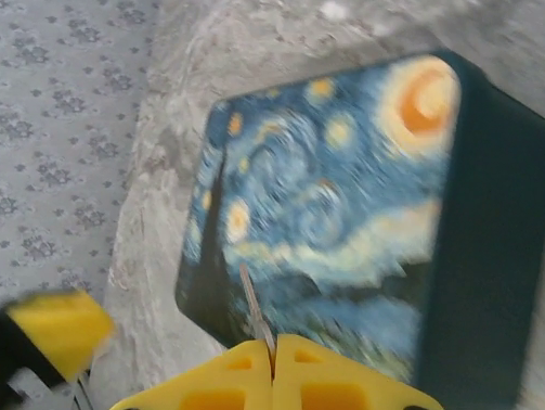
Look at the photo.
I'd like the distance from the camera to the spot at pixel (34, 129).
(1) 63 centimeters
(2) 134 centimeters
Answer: 1
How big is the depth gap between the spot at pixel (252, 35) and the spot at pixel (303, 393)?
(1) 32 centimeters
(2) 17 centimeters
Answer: 1
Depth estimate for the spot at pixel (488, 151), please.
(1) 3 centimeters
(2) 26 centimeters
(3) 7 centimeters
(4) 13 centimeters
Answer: 4
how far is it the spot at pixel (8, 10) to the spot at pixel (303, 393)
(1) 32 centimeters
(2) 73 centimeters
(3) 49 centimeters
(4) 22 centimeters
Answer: 2
